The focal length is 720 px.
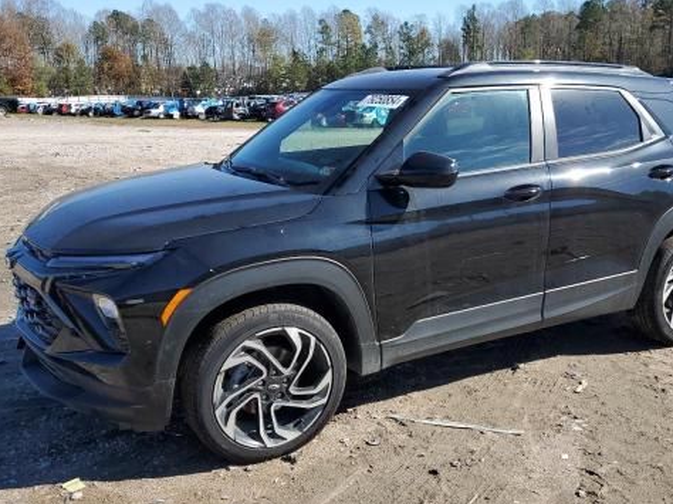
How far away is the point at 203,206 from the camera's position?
358cm

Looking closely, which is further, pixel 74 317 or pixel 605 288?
pixel 605 288

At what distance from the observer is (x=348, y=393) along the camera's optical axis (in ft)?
14.3

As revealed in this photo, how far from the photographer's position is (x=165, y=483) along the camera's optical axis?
346 centimetres

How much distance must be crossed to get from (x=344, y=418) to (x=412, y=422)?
0.39 meters

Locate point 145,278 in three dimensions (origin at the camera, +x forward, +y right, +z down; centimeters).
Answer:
(319, -83, 12)

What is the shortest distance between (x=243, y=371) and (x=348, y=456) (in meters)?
0.71

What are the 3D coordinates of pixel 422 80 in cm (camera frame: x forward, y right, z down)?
(411, 49, -98)

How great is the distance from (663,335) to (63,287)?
151 inches

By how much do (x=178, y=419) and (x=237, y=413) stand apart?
2.27ft

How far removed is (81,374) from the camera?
11.0 feet

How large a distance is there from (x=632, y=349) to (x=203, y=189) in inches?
124

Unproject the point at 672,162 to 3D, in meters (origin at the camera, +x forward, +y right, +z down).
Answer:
(4.63, 2.20, -0.59)

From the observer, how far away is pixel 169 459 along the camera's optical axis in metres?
3.67

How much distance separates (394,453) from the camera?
3670 mm

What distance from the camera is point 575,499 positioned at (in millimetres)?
3215

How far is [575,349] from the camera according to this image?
4.97m

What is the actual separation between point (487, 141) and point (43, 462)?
2876 mm

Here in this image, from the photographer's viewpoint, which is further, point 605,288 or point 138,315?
point 605,288

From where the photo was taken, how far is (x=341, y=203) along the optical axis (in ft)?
11.8

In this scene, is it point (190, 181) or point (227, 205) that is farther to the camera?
point (190, 181)
